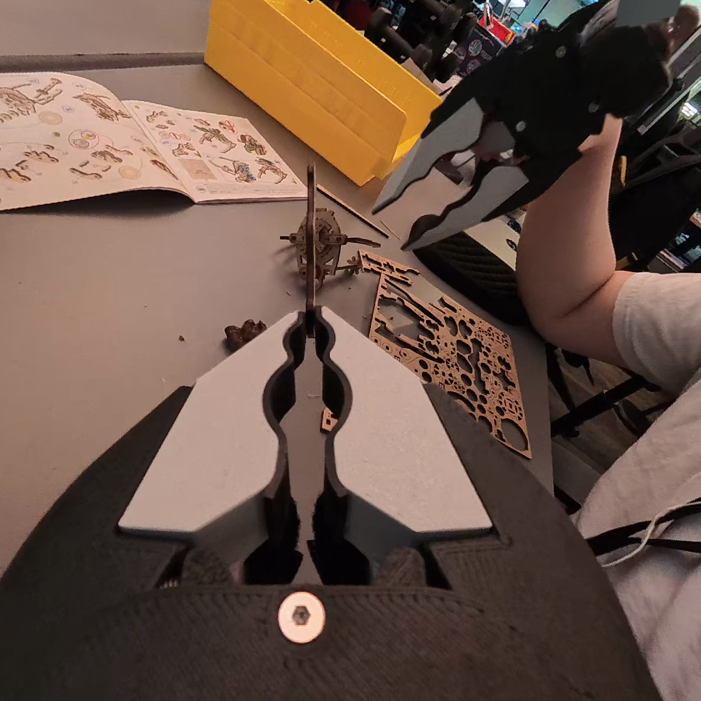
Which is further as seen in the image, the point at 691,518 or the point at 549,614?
the point at 691,518

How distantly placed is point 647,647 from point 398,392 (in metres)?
0.34

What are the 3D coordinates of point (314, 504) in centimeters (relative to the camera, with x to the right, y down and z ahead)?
(-2.3, 9.0, 22.6)

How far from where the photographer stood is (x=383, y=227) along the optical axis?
48.5cm

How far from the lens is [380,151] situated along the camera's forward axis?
476mm

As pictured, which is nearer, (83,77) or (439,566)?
(439,566)

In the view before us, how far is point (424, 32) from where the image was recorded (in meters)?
0.99

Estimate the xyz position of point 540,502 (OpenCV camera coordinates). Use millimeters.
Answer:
(32, 27, 72)

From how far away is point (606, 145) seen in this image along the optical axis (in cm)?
37.0

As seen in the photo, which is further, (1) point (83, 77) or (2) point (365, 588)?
(1) point (83, 77)

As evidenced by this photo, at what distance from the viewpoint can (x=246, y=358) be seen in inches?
4.07

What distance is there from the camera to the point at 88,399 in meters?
0.19

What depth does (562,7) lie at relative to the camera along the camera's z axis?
5227mm

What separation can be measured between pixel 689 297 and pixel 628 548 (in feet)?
0.80

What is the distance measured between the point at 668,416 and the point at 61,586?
0.47 meters

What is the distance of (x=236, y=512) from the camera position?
6.6 cm

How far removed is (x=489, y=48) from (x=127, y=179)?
182.6 cm

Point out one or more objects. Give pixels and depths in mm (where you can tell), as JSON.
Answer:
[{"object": "yellow bin", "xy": [311, 70], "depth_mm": 449}, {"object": "open instruction booklet", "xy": [91, 135], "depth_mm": 278}, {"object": "grey table", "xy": [51, 360], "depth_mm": 188}, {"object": "half-built wooden model", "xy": [319, 243]}]
